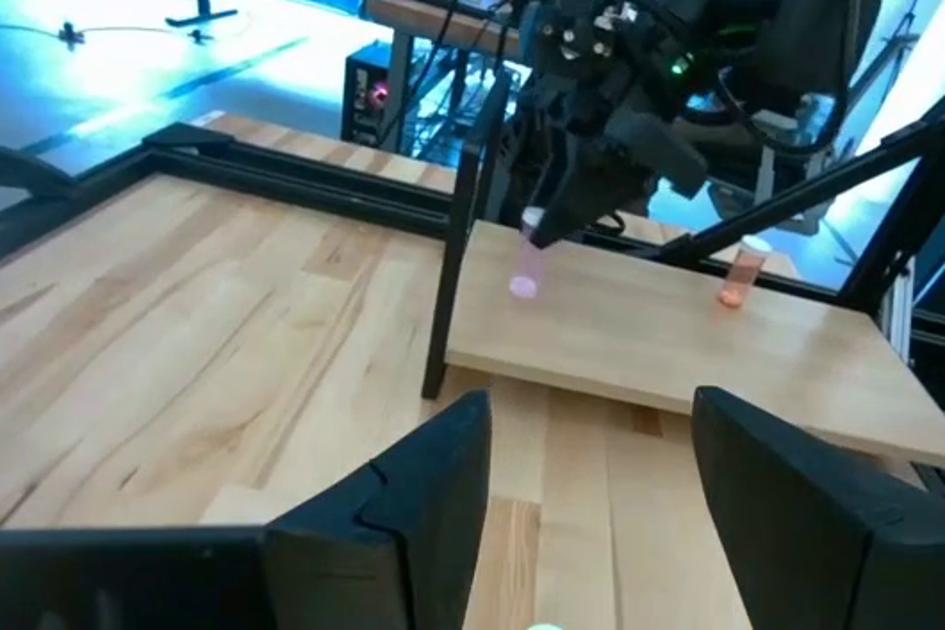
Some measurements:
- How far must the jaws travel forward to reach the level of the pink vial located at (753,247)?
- 385 millimeters
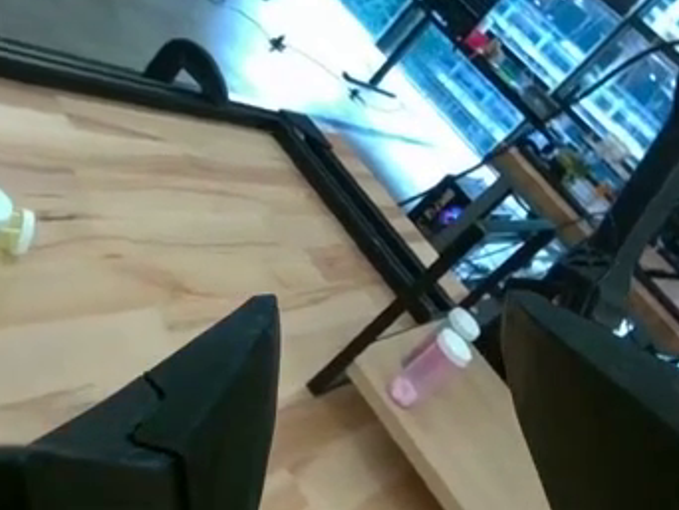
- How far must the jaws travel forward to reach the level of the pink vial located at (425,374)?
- 288 millimeters
